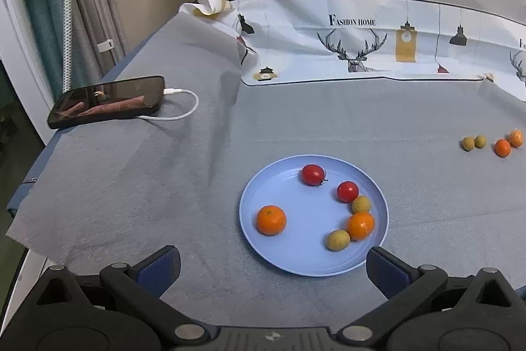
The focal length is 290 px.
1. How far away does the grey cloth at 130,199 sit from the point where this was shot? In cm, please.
25.8 centimetres
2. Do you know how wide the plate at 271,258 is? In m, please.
0.201 metres
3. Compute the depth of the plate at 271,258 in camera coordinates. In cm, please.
34.6 centimetres
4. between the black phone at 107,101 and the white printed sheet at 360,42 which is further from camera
The white printed sheet
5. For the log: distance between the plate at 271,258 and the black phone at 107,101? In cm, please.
28.8 centimetres
